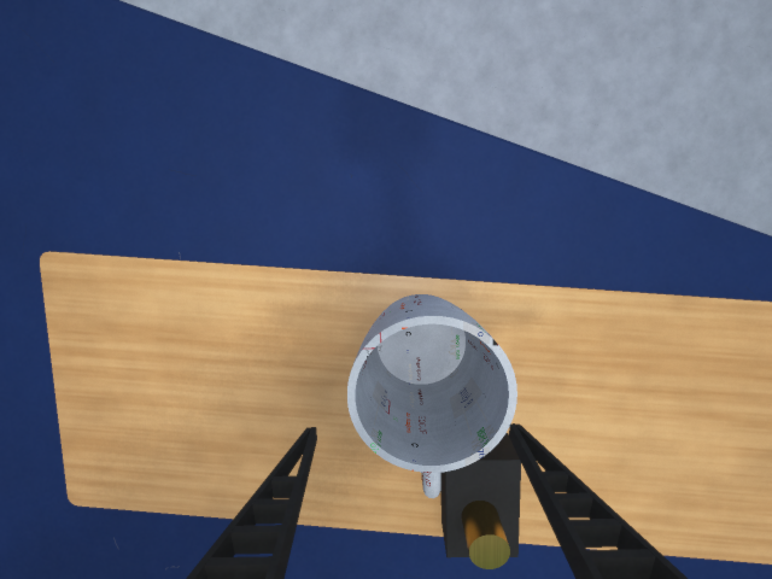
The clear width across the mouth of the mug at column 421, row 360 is 7.4 centimetres.
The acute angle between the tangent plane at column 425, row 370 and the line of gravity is 90°.
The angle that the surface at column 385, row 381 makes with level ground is 83°.
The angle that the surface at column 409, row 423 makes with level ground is 86°.
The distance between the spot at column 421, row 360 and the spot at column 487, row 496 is 10.0 centimetres.
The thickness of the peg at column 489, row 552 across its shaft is 2.5 centimetres.
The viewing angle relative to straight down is 11°.
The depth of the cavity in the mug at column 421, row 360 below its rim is 7.9 centimetres.
